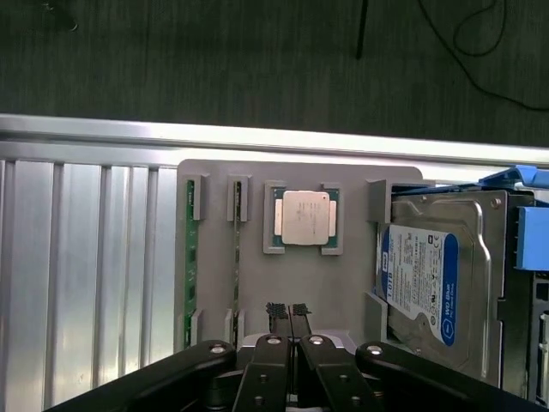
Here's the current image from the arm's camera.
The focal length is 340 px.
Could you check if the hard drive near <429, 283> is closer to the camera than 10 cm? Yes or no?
no

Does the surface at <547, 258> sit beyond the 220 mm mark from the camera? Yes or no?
no

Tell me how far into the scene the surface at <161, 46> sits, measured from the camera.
Approximately 43.8 in.

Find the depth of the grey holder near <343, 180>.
11.2 in, roughly.

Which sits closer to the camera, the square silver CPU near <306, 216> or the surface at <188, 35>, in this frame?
The closer one is the square silver CPU near <306, 216>.

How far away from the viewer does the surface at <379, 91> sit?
I'd say 45.3 in.

